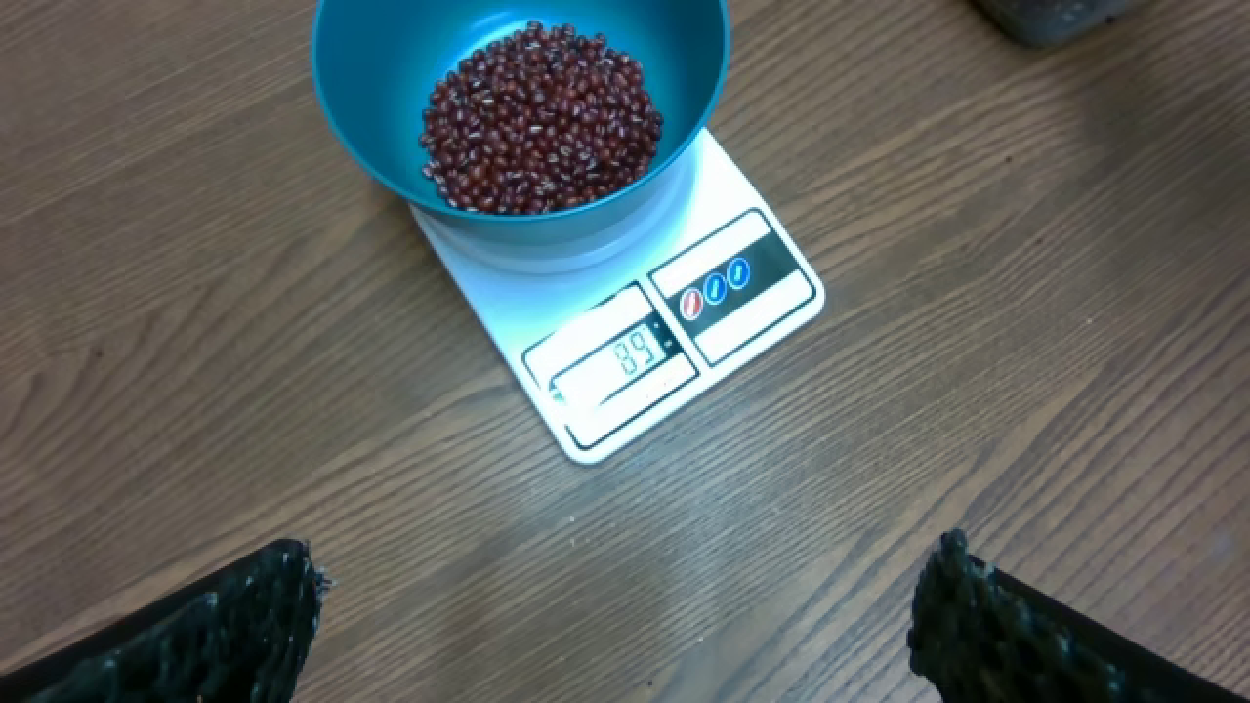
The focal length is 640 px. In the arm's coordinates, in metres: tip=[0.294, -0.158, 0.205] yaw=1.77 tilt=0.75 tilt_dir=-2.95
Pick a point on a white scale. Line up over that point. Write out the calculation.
White scale: pixel (631, 319)
Spot straight below the gripper: (619, 553)
Gap right in the image ≈ 0.005 m
Gap up in the image ≈ 0.110 m
Image right, in the arm's axes = (cos(yaw), sin(yaw)) = (cos(1.77), sin(1.77)) = (-0.198, 0.980)
Image up, in the arm's axes = (-sin(yaw), cos(yaw)) = (-0.980, -0.198)
Move = gap right × image right + gap up × image up = 0.005 × (-0.198, 0.980) + 0.110 × (-0.980, -0.198) = (-0.109, -0.017) m
Target = tip + move = (0.294, -0.158) + (-0.109, -0.017) = (0.185, -0.175) m
Length of the move = √((-0.109)² + (-0.017)²) = 0.110 m
Lined up already (within 0.02 m)? 0.110 ≥ 0.02, so no
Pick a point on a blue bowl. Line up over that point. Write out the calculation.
Blue bowl: pixel (387, 41)
Spot straight below the gripper: (619, 553)
Gap right in the image ≈ -0.109 m
Gap up in the image ≈ 0.224 m
Image right, in the arm's axes = (cos(yaw), sin(yaw)) = (cos(1.77), sin(1.77)) = (-0.198, 0.980)
Image up, in the arm's axes = (-sin(yaw), cos(yaw)) = (-0.980, -0.198)
Move = gap right × image right + gap up × image up = -0.109 × (-0.198, 0.980) + 0.224 × (-0.980, -0.198) = (-0.198, -0.151) m
Target = tip + move = (0.294, -0.158) + (-0.198, -0.151) = (0.096, -0.309) m
Length of the move = √((-0.198)² + (-0.151)²) = 0.249 m
Lined up already (within 0.02 m)? 0.249 ≥ 0.02, so no
